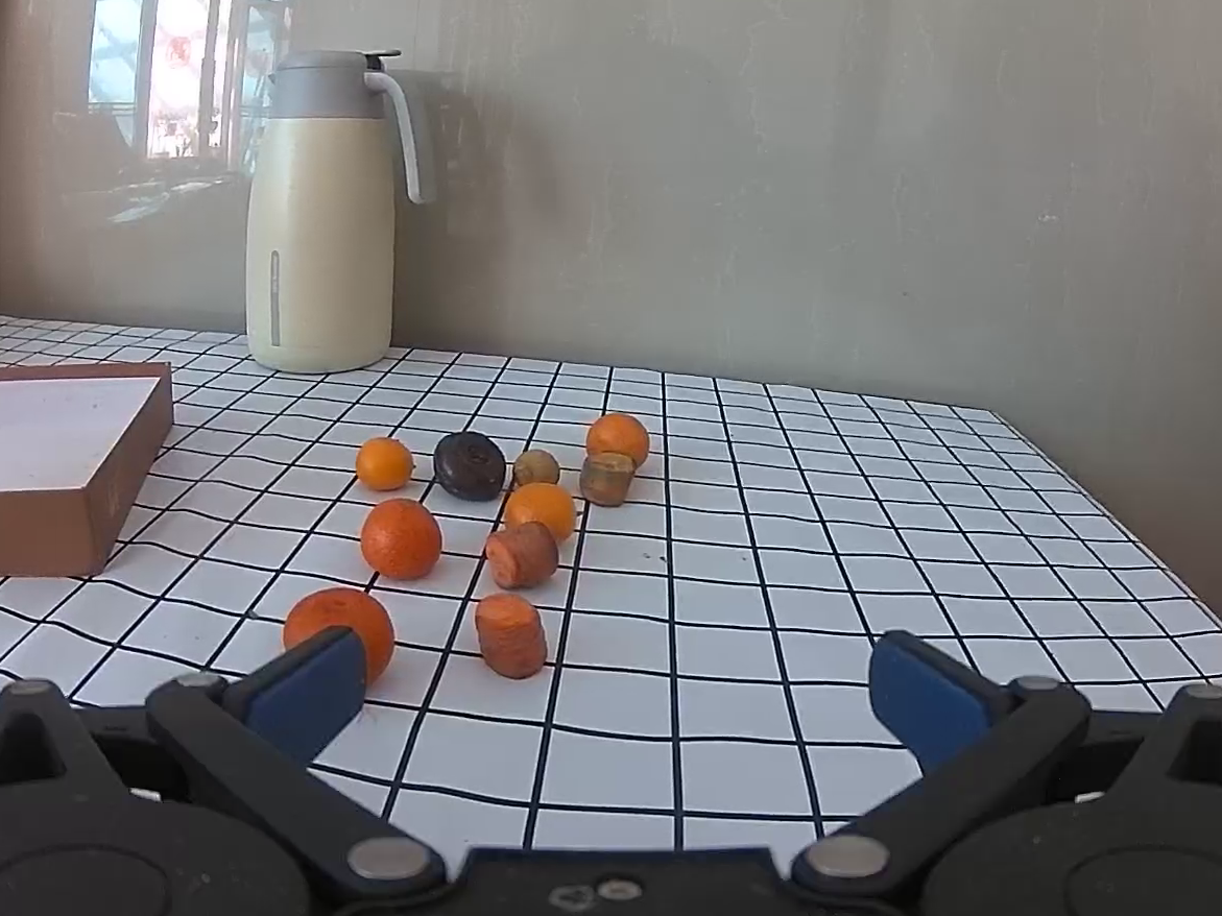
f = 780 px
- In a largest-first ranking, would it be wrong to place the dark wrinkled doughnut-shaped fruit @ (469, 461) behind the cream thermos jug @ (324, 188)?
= no
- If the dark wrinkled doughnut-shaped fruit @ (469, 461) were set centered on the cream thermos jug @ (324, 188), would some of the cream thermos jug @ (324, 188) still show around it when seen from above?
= yes
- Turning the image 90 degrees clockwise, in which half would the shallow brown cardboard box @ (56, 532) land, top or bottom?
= top
